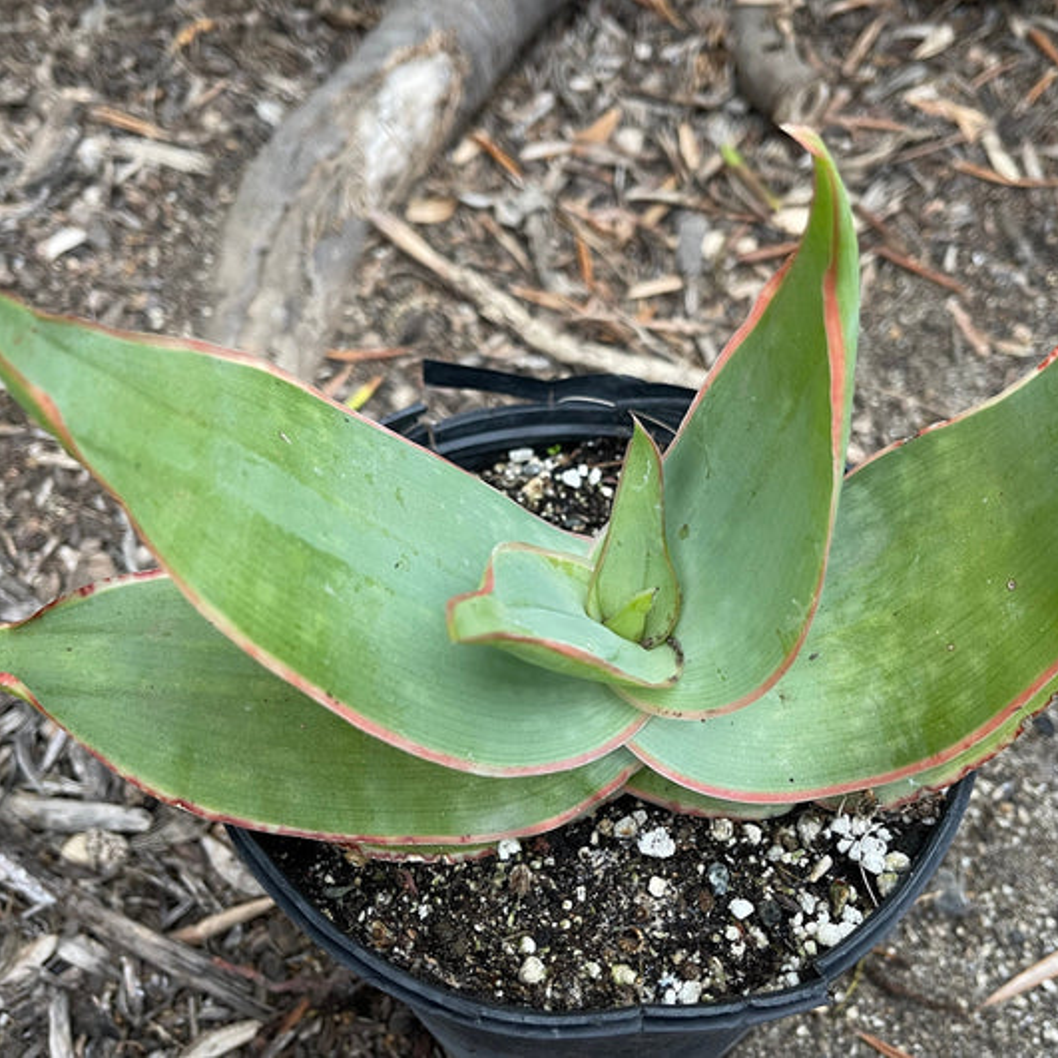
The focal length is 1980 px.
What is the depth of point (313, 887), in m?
0.464
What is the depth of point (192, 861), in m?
0.575
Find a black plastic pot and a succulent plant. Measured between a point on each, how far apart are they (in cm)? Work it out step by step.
Black plastic pot: pixel (602, 1027), depth ≈ 43.8 cm
Succulent plant: pixel (626, 628), depth ≈ 42.5 cm
Gap in the image plane ≈ 8.9 cm
Depth gap = 43.8 − 42.5 = 1.3 cm
Distance = √(gap in the image plane² + depth gap²) = √(8.9² + 1.3²) = 9.0 cm
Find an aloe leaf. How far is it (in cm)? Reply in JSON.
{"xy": [240, 730], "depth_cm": 42.9}
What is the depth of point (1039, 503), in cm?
38.5
